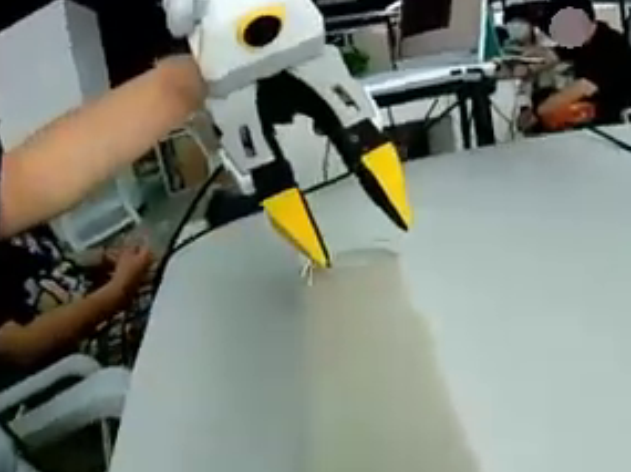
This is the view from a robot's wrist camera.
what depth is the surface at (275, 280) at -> approximately 349 millimeters
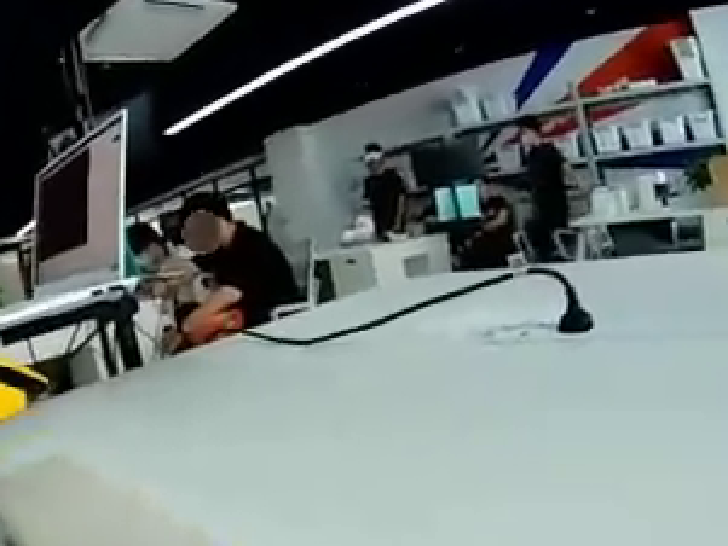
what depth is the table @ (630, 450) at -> approximately 226 millimeters
